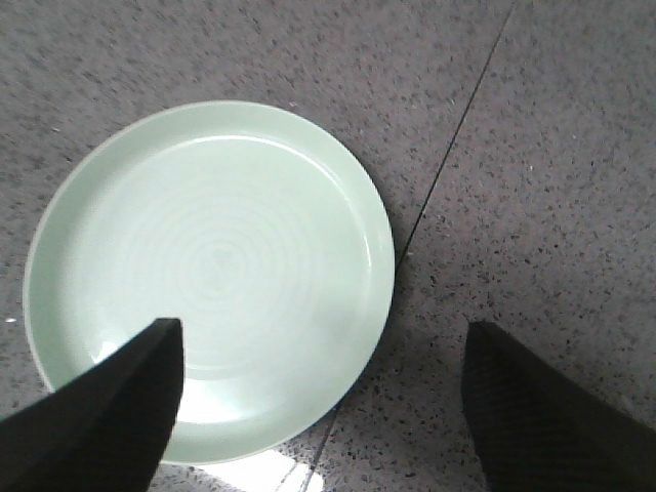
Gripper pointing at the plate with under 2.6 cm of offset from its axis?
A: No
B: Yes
A
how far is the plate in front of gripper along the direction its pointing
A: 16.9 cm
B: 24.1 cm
A
